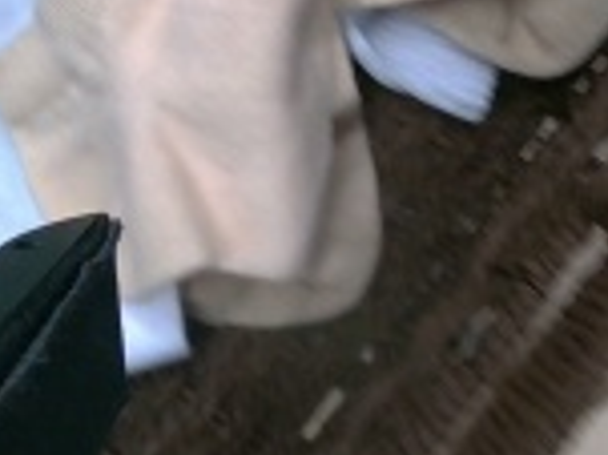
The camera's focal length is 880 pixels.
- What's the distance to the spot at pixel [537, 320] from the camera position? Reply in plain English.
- Measured from the camera, the spot at pixel [537, 320] is 172 millimeters away.
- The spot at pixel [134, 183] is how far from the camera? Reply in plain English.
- The spot at pixel [134, 183] lies at roughly 194 millimeters from the camera.
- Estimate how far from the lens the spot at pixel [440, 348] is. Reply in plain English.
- Looking through the camera, the spot at pixel [440, 348] is about 192 millimeters away.
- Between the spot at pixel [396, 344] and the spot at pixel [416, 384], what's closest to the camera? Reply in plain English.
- When the spot at pixel [396, 344] and the spot at pixel [416, 384] are compared by distance to the camera, the closer is the spot at pixel [416, 384].
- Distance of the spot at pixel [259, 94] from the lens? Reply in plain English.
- Looking through the camera, the spot at pixel [259, 94] is about 185 millimeters away.
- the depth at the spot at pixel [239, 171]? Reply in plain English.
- The spot at pixel [239, 171] sits 193 millimeters from the camera.
